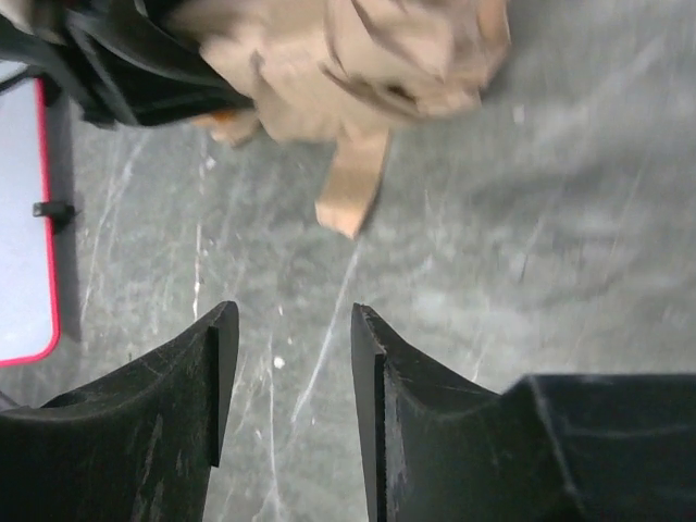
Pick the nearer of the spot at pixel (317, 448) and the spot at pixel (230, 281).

The spot at pixel (317, 448) sits closer.

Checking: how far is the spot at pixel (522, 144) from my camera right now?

It's 184 mm away.

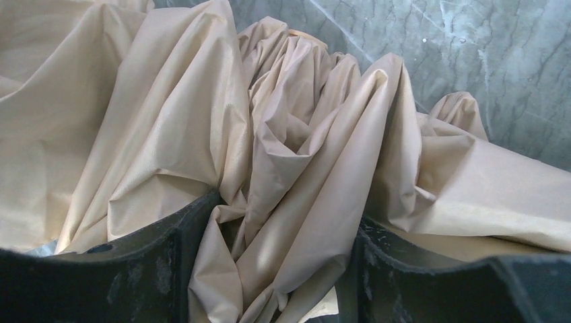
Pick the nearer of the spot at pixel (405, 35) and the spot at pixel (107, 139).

The spot at pixel (107, 139) sits closer.

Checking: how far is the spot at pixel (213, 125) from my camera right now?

It's 122 mm away.

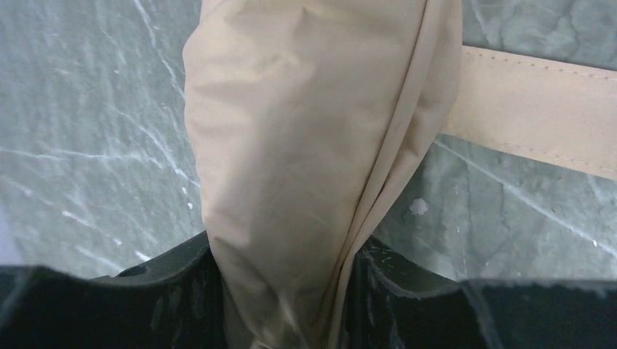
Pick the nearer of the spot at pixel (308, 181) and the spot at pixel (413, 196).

The spot at pixel (308, 181) sits closer.

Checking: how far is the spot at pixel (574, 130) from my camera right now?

It's 99 mm away.

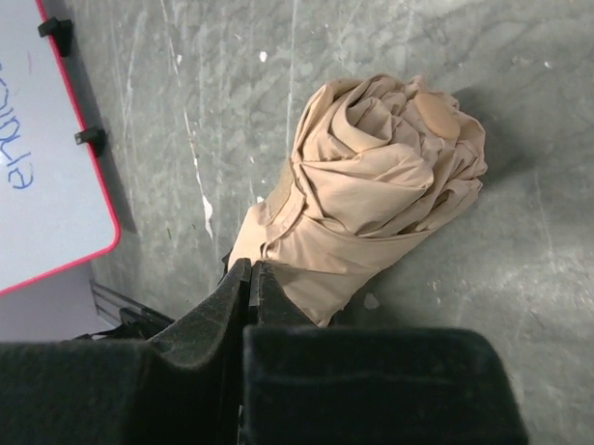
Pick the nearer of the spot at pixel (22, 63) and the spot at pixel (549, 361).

The spot at pixel (549, 361) sits closer.

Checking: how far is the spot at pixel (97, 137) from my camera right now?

It's 502 mm away.

